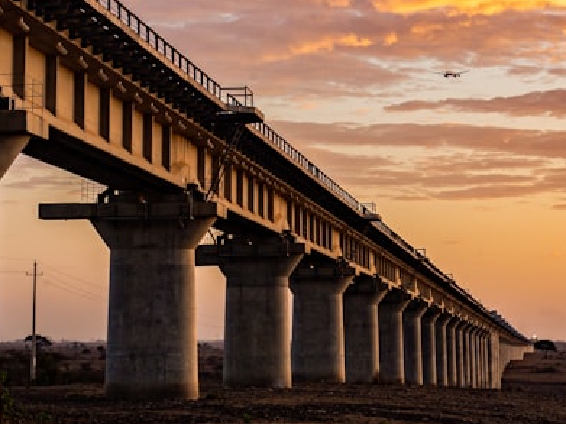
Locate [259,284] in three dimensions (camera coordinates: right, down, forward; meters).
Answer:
(-1.08, 3.49, 71.08)

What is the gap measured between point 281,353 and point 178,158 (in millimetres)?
22607

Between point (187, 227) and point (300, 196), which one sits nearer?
point (187, 227)

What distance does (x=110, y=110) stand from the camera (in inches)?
1664

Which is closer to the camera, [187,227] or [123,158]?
[123,158]

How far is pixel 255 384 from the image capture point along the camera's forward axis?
69.8 metres

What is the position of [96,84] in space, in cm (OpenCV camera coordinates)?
(-514, -355, 4095)

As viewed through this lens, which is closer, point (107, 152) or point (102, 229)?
point (107, 152)

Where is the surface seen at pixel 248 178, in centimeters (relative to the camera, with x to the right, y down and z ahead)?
(-145, -142, 6224)

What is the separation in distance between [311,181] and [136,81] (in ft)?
90.5

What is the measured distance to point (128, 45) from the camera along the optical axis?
4006 centimetres

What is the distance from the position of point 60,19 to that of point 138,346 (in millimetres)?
17936

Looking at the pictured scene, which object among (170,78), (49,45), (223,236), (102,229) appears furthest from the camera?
(223,236)

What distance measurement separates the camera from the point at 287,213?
71.9 metres

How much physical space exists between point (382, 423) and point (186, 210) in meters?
13.3

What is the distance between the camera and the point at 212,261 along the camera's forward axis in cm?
7155

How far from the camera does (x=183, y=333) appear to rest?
52154mm

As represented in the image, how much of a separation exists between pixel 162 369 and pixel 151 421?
12.0m

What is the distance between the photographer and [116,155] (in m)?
42.4

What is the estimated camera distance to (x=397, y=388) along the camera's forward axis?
78289 millimetres

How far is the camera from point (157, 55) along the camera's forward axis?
41975 mm

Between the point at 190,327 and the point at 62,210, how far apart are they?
6197mm

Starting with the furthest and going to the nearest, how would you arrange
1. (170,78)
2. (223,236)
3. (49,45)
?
1. (223,236)
2. (170,78)
3. (49,45)
